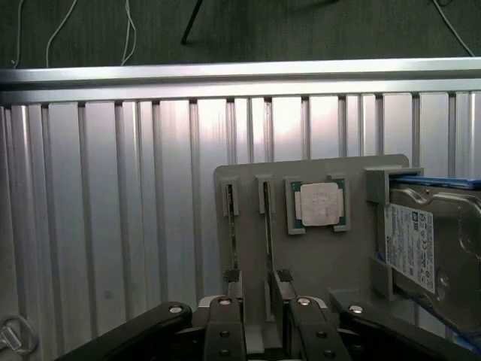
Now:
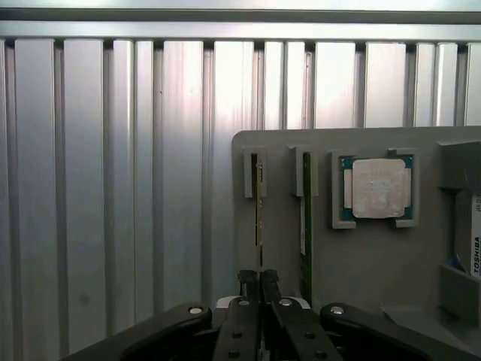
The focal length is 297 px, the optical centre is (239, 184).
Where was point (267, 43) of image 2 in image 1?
[236, 99]
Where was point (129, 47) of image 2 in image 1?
[134, 105]
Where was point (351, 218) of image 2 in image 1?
[301, 226]
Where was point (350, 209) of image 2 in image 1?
[300, 220]
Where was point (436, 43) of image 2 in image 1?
[360, 94]
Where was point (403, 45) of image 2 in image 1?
[336, 96]
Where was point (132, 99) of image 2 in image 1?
[138, 144]
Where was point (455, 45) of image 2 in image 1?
[374, 95]
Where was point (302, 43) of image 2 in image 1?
[262, 98]
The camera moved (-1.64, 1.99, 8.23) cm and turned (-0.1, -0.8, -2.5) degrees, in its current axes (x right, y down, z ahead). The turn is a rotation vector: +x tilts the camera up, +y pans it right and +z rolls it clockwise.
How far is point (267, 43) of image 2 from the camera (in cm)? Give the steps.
In image 1: (236, 99)
Lens distortion: small
With the camera's turn undone = (236, 99) rotated by (0.1, 0.8, 2.5) degrees = (244, 98)
Shift in y = 98 - 43 = 55 px
Pixels from centre = 98 - 184 = -86 px
Depth = (focal length * move down - pixels from centre * move ahead) / shift = (297 * 1.99 - (-86) * 8.23) / 55 = (591.03 - (-707.78)) / 55 = 1298.81 / 55 = 23.6 cm
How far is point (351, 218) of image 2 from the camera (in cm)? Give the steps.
In image 1: (301, 226)
Lens distortion: small
With the camera's turn undone = (301, 226) rotated by (0.1, 0.8, 2.5) degrees = (303, 228)
Shift in x = 303 - 351 = -48 px
Pixels from centre = 303 - 239 = 64 px
Depth = (focal length * move right - pixels from centre * move ahead) / shift = (297 * (-1.64) - 64 * 8.23) / (-48) = (-487.08 - 526.72) / (-48) = -1013.8 / (-48) = 21.1 cm
